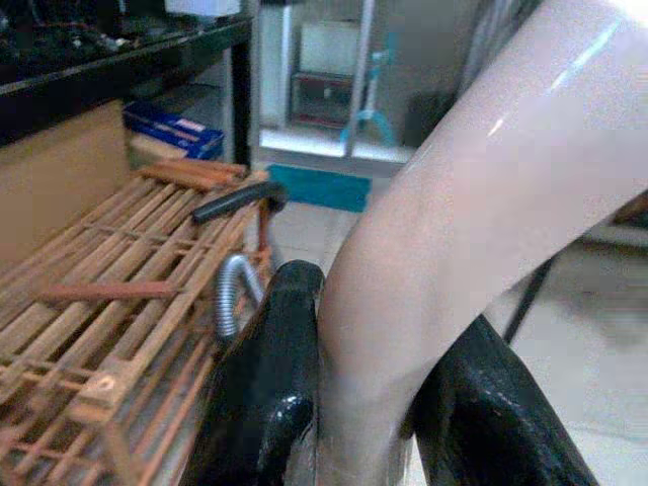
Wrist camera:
In terms of distance to the camera, between point (x=346, y=291) and point (x=168, y=138) the larger belongs to point (x=168, y=138).
Out of point (x=17, y=347) and point (x=203, y=267), the one further from the camera is point (x=203, y=267).
Point (x=170, y=425) lies at roughly 627 millimeters from the camera.
The distance from the camera to point (x=184, y=231) is 702 millimeters.
Along the camera's viewing axis, point (x=212, y=136) is 1041 millimeters out.
The vector from point (x=203, y=267) to point (x=184, y=231) has a length of 102 millimeters.
